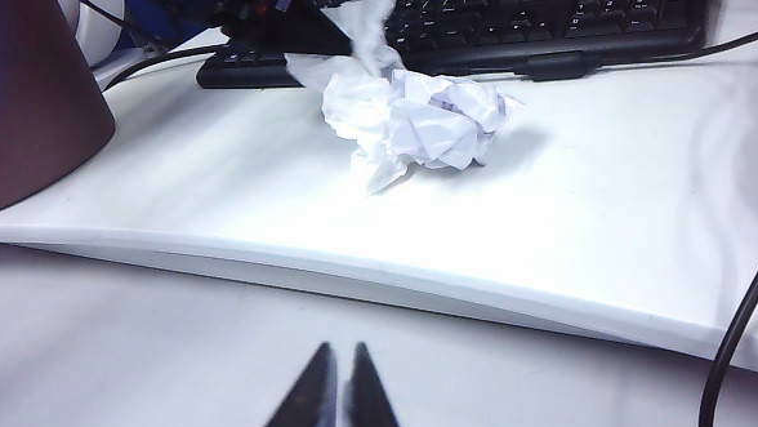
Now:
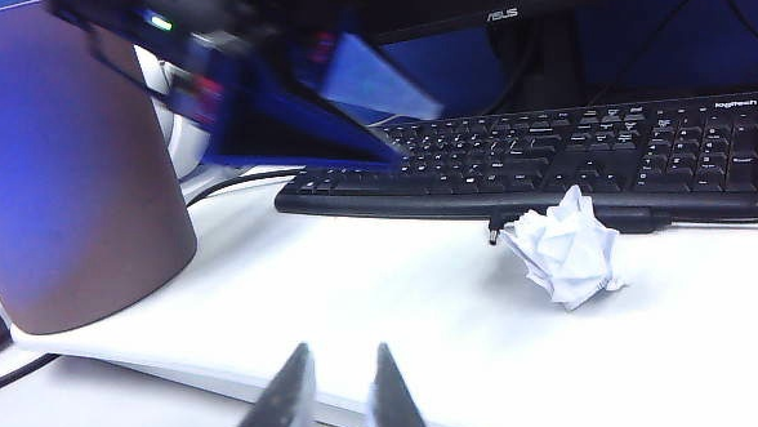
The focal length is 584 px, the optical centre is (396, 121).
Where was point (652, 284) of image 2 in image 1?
[580, 124]
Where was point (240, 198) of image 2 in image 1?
[158, 78]
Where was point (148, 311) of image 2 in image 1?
[65, 193]
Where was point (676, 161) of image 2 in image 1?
[609, 5]
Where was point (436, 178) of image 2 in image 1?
hidden
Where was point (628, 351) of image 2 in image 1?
[552, 187]
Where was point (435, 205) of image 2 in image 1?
hidden
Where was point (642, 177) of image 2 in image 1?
[575, 22]
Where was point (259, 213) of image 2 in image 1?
[181, 90]
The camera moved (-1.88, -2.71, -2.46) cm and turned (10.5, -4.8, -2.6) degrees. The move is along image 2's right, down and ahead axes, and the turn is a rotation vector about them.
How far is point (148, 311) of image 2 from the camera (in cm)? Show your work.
Same point in image 1: (65, 193)
Lens distortion: small
Corrected for the turn = (65, 193) rotated by (-10.5, 4.8, 2.6) degrees = (111, 286)
Disparity in x = 111 − 148 = -37 px
Pixels from centre = 111 − 396 = -285 px
Depth = (focal length × move right − pixels from centre × move ahead) ÷ disparity = (584 × (-1.88) − (-285) × (-2.46)) ÷ (-37) = (-1097.92 − 701.1) ÷ (-37) = -1799.02 ÷ (-37) = 48.6 cm
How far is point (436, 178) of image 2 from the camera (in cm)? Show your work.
Same point in image 1: hidden, so can't triangulate
Depth ≈ 51.4 cm
